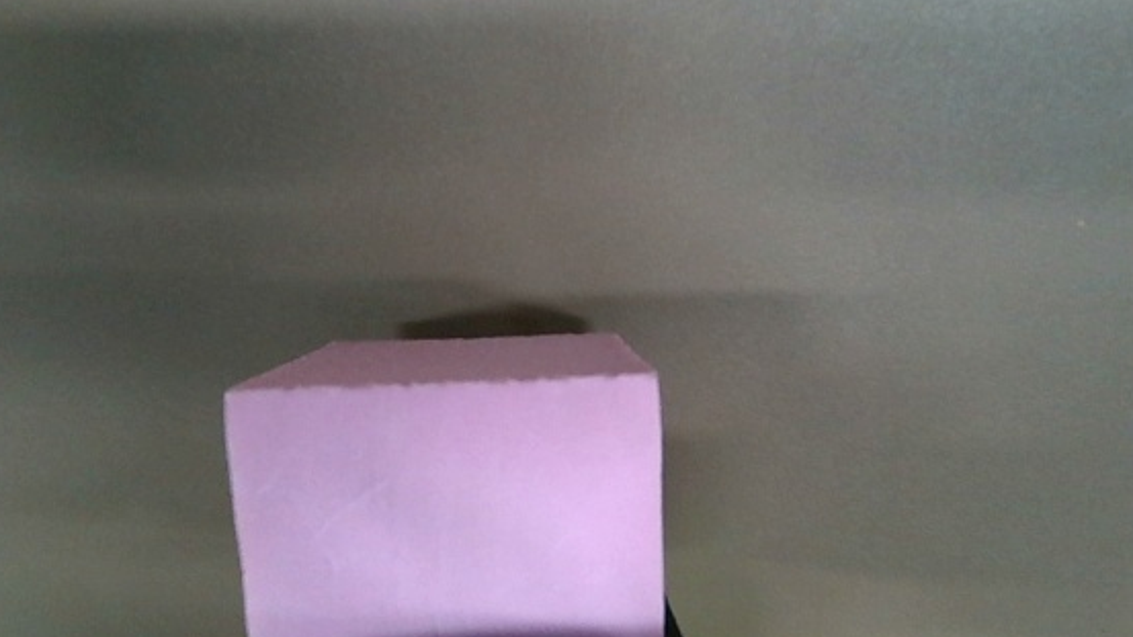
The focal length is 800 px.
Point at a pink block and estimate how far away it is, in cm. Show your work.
Location: (449, 498)
Endpoints: (244, 573), (659, 563)
Apparent size = sqrt((659 - 244)**2 + (573 - 563)**2) = 415 px
Real size ~ 5.9 cm
Distance from the camera = focal length * real size / apparent size = 800 * 5.9 / 415 = 11.4 cm
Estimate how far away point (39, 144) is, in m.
0.174
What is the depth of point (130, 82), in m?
0.167
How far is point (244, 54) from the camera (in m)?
0.162
